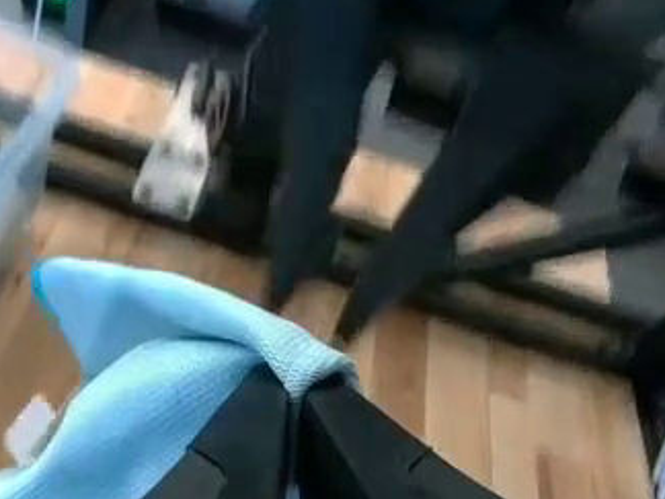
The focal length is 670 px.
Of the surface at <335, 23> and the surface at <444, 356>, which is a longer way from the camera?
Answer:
the surface at <444, 356>
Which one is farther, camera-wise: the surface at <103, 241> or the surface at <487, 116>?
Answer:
the surface at <103, 241>
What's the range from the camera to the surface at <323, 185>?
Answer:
155mm
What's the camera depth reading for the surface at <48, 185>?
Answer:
515mm
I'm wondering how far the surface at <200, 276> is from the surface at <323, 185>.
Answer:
373mm
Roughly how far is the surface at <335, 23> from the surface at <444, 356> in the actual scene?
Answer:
420mm
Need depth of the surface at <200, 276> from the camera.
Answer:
512mm
